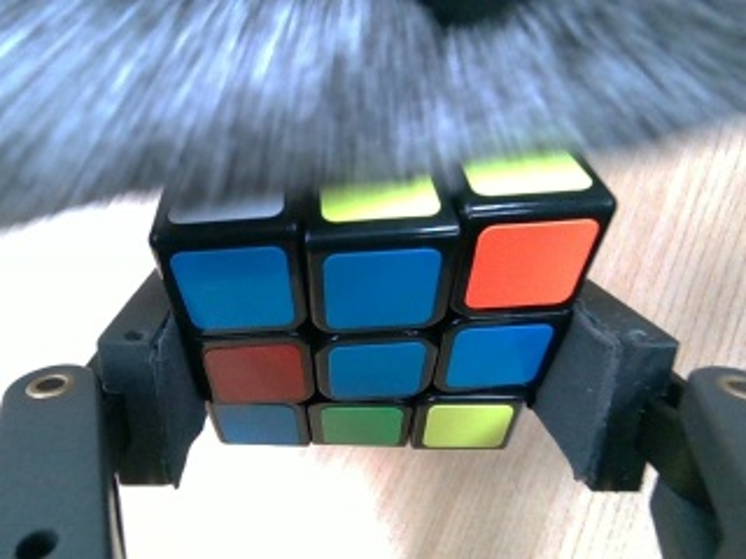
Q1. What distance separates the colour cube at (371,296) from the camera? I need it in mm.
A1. 73 mm

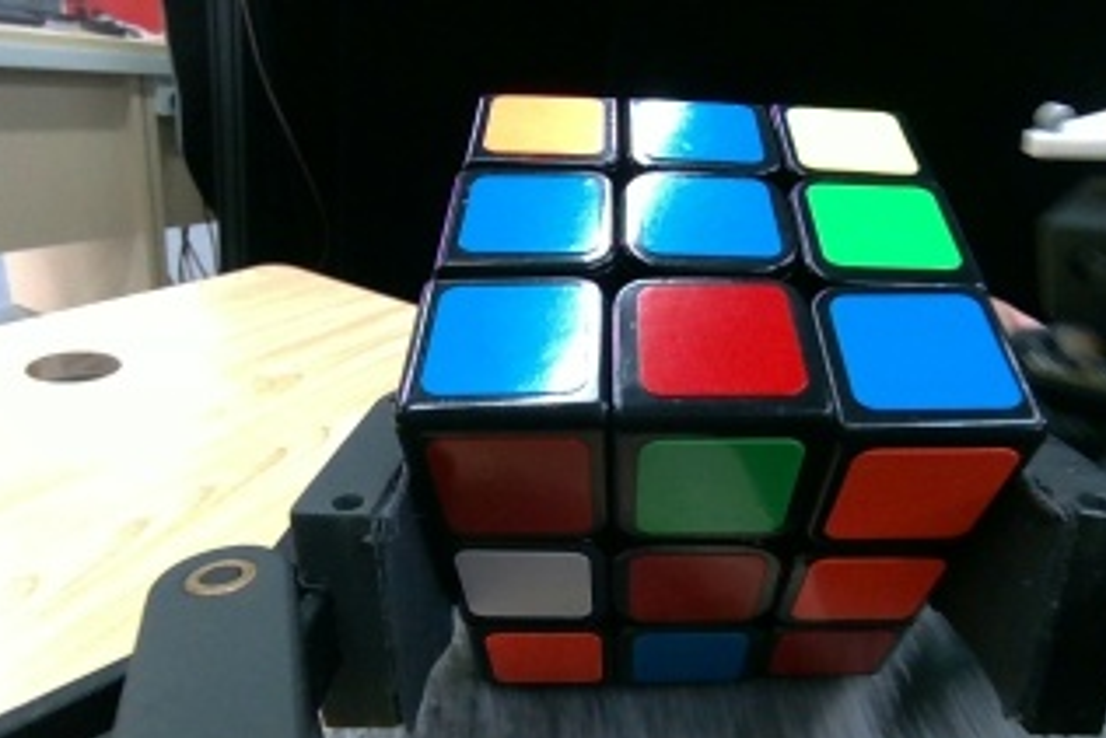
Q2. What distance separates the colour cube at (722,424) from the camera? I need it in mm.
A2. 74 mm

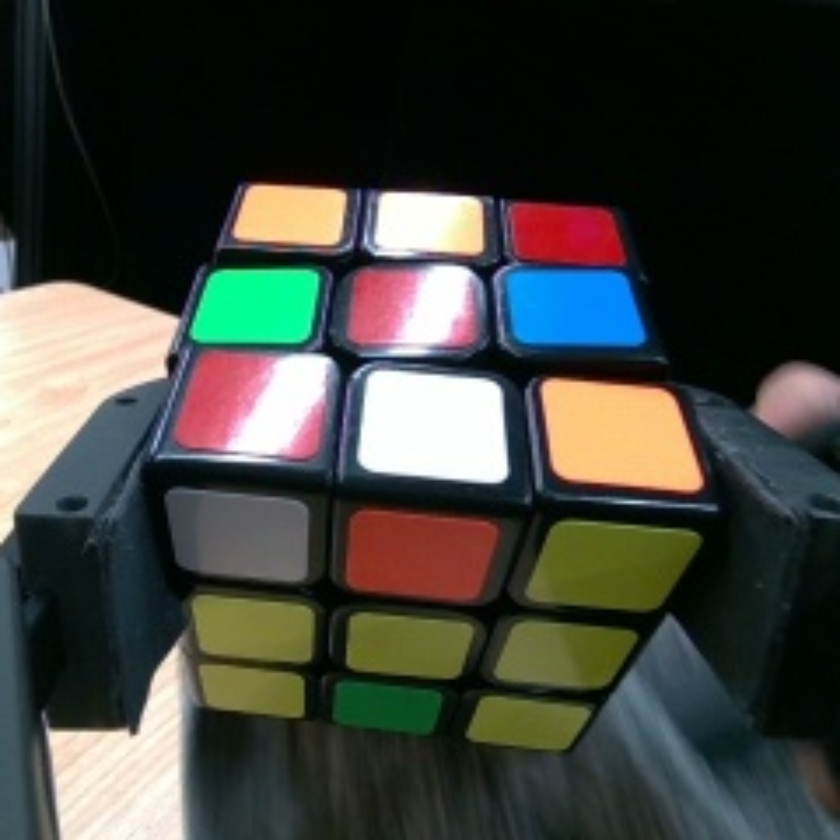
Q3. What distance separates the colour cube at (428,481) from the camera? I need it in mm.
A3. 79 mm

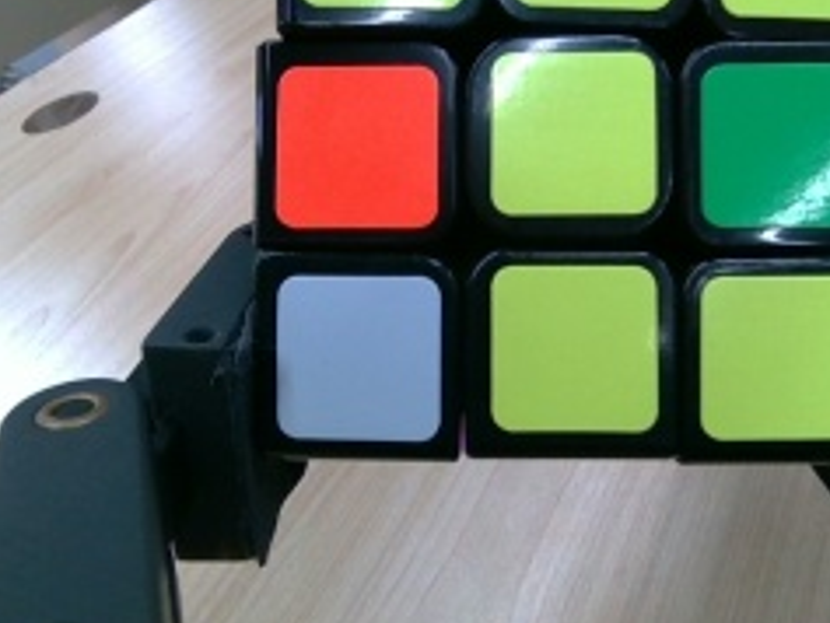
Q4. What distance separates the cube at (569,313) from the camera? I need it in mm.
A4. 76 mm

